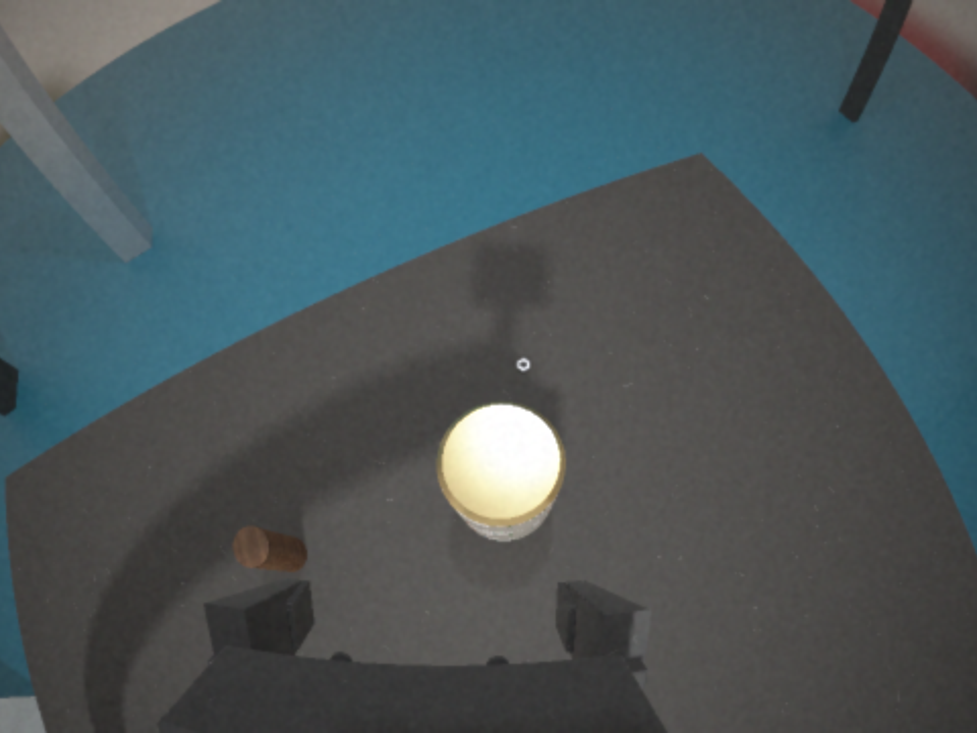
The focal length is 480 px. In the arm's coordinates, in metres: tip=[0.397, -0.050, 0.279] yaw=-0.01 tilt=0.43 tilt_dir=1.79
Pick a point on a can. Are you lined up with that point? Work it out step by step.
Can: at (501, 469)
Spot straight below the gripper: (480, 590)
Error right in the picture ≈ 0.021 m
Error up in the picture ≈ 0.069 m
Picture right, in the arm's axes = (cos(yaw), sin(yaw)) = (cos(-0.01), sin(-0.01)) = (1.000, -0.010)
Picture up, in the arm's axes = (-sin(yaw), cos(yaw)) = (0.010, 1.000)
Move = error right × picture right + error up × picture up = 0.021 × (1.000, -0.010) + 0.069 × (0.010, 1.000) = (0.022, 0.069) m
New position = tip + move = (0.397, -0.050) + (0.022, 0.069) = (0.419, 0.019) m
Length of the move = √(0.022² + 0.069²) = 0.072 m
Lined up (within 0.02 m)? 0.072 ≥ 0.02, so no
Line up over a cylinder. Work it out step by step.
Cylinder: at (269, 550)
Spot straight below the gripper: (480, 590)
Error right in the picture ≈ -0.140 m
Error up in the picture ≈ 0.024 m
Picture right, in the arm's axes = (cos(yaw), sin(yaw)) = (cos(-0.01), sin(-0.01)) = (1.000, -0.010)
Picture up, in the arm's axes = (-sin(yaw), cos(yaw)) = (0.010, 1.000)
Move = error right × picture right + error up × picture up = -0.140 × (1.000, -0.010) + 0.024 × (0.010, 1.000) = (-0.140, 0.025) m
New position = tip + move = (0.397, -0.050) + (-0.140, 0.025) = (0.257, -0.025) m
Length of the move = √((-0.140)² + 0.025²) = 0.142 m
Lined up before moving (within 0.02 m)? 0.142 ≥ 0.02, so no
